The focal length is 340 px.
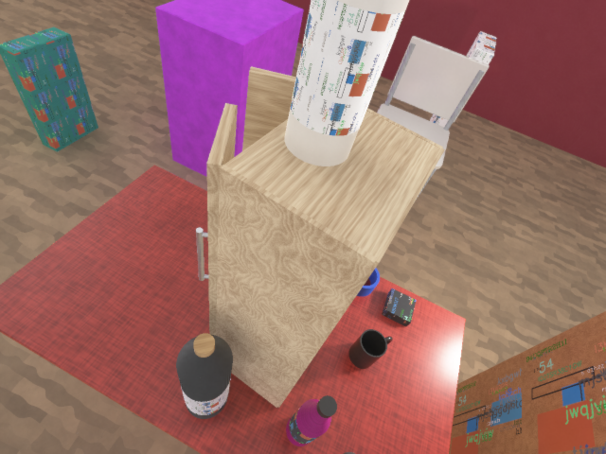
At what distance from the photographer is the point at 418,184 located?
377mm

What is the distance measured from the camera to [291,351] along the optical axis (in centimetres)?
51.1

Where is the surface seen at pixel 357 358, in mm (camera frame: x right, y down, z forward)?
(129, 313, 808)

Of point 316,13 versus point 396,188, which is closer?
point 316,13

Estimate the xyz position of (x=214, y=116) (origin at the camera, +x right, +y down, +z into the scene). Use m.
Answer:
(-0.437, -0.545, 1.683)

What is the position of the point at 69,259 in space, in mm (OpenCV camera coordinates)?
(-584, 82, 853)

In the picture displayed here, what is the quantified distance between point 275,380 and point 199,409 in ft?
0.48

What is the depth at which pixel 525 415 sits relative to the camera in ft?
2.84

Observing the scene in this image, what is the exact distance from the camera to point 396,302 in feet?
3.07

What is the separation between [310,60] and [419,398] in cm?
80.9

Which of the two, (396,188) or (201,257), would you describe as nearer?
(396,188)

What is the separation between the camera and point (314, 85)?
30.2cm

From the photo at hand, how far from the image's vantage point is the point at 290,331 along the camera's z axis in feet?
1.54

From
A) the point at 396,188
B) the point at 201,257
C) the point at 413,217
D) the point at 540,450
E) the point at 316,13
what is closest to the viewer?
the point at 316,13

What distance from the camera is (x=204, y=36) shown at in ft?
4.63

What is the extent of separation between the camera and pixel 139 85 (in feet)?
8.04

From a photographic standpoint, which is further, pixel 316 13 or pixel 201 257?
pixel 201 257

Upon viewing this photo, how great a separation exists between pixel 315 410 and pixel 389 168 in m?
0.42

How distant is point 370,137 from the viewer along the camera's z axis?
1.367 feet

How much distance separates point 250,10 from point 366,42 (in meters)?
1.61

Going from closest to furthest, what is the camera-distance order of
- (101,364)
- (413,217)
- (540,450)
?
(101,364)
(540,450)
(413,217)

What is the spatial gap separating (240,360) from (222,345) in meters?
0.15

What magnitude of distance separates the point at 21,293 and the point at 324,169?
2.675ft
